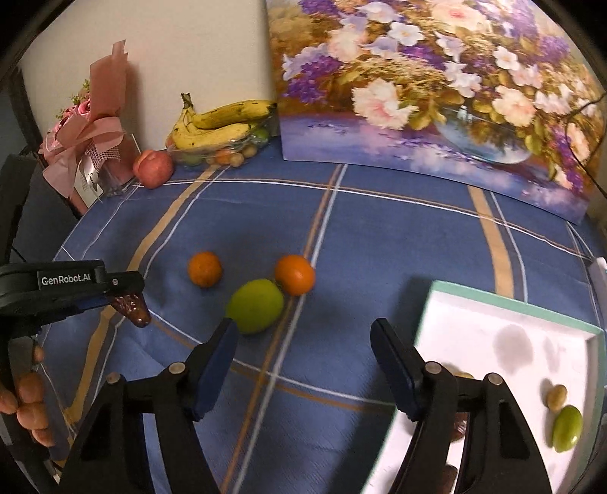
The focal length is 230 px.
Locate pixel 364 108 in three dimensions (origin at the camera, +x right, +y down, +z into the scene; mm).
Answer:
(83, -206, 258)

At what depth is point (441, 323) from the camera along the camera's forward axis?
16.9 cm

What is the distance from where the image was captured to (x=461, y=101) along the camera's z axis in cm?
19.7

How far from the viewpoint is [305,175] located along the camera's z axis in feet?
1.02

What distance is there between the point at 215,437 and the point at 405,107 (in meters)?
0.41

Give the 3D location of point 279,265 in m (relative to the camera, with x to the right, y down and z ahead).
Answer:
(-0.020, 0.004, 0.197)

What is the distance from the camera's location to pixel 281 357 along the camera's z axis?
17.7cm

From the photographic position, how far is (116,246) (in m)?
0.29

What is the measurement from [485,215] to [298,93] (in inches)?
11.93

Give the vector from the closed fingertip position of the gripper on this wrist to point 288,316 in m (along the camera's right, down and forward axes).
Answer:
(-0.014, 0.012, 0.069)

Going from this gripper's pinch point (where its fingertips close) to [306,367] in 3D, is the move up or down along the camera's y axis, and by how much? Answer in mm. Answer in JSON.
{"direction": "down", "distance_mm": 48}

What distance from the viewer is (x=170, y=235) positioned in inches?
11.05

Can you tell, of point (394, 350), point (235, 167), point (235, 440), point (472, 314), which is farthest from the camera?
point (235, 167)

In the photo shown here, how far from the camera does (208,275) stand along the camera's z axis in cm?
21.2

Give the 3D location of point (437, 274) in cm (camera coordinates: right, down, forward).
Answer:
(12.8, 1.3, 19.4)

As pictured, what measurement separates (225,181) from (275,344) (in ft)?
0.87

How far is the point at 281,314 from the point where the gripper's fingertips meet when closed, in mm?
74

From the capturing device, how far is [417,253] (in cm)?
21.1

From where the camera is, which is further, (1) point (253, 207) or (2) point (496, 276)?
(1) point (253, 207)

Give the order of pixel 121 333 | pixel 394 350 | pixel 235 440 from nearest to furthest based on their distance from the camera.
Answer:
pixel 394 350 < pixel 235 440 < pixel 121 333

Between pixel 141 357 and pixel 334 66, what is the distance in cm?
41.7

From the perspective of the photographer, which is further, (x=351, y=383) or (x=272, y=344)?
(x=272, y=344)

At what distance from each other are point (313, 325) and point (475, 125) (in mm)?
328

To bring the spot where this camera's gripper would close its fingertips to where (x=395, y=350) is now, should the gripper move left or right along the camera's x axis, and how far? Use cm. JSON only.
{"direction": "right", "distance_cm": 3.2}

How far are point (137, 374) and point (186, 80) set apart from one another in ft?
1.74

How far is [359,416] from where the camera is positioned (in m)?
0.14

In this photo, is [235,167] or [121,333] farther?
[235,167]
